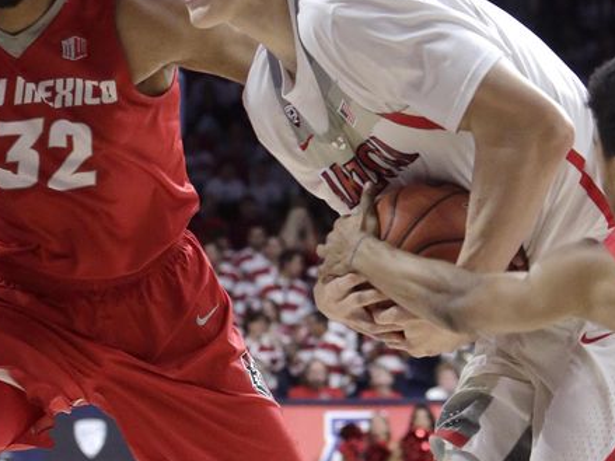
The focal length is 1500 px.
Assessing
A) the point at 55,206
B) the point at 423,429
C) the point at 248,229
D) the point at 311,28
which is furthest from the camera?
the point at 248,229

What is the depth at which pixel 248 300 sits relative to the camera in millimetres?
12712

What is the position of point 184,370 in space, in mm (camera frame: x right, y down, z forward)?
(-319, 364, 3941)

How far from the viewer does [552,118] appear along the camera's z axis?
3.01 m

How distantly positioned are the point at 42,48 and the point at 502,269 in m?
1.41

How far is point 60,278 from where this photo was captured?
393 cm

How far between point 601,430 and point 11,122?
64.9 inches

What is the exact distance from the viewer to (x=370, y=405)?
1078cm

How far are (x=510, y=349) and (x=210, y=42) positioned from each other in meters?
1.14

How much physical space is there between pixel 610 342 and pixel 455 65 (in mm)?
763

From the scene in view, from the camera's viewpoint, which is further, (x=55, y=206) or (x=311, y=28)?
(x=55, y=206)

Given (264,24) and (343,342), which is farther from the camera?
(343,342)

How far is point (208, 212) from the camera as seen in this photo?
15.0 m

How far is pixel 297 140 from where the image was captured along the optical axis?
354 centimetres

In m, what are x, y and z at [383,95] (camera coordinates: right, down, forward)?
(0.16, -0.28, 3.14)

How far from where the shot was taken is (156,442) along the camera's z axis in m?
3.96

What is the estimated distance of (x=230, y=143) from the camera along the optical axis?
52.1 feet

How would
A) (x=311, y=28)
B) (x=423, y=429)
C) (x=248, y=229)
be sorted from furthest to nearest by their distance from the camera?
(x=248, y=229), (x=423, y=429), (x=311, y=28)

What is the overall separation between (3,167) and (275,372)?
785 cm

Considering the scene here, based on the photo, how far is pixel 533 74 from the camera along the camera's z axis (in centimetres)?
334

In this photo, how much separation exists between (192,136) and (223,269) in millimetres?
3375

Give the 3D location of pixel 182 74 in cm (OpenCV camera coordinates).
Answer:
(-135, -169, 1648)
